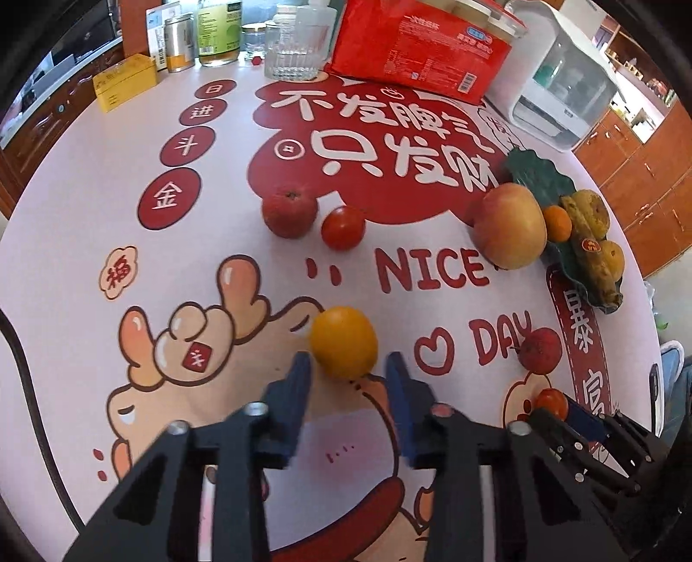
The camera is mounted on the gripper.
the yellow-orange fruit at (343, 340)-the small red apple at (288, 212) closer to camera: the yellow-orange fruit
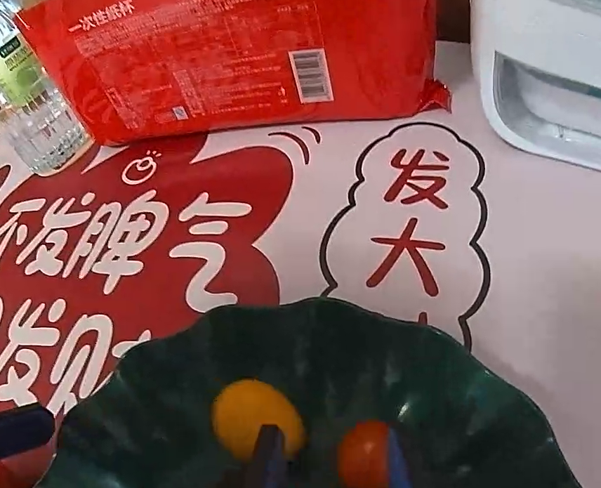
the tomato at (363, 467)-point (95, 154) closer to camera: the tomato at (363, 467)
